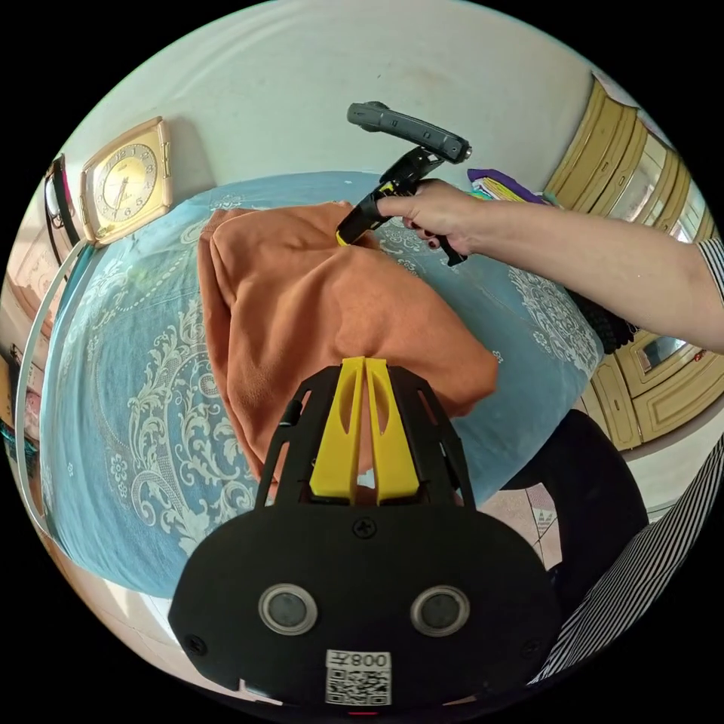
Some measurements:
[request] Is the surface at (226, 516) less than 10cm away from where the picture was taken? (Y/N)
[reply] N
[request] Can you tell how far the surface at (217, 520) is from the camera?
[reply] 18.9cm
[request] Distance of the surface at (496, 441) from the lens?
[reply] 30.5cm
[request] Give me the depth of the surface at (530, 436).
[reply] 32.3cm
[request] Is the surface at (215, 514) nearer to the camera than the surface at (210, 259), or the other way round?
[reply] the surface at (215, 514)
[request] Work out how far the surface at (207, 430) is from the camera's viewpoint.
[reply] 23.9cm
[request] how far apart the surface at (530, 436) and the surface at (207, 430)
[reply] 55.2cm
